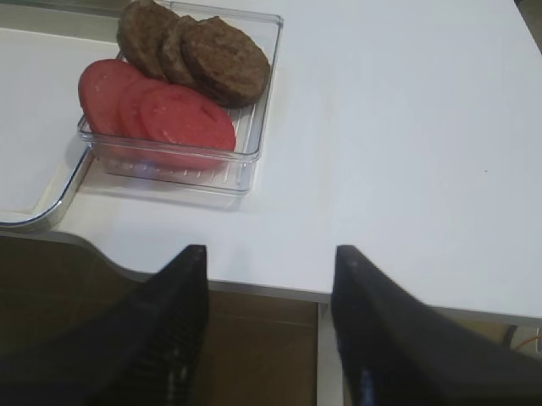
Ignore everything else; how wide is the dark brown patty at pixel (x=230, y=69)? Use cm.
Around 8.3cm
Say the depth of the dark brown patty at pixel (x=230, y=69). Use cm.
Around 37.3cm
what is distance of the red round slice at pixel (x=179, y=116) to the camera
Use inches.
Around 13.3in
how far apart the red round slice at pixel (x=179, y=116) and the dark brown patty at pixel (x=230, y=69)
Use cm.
Around 7.1cm
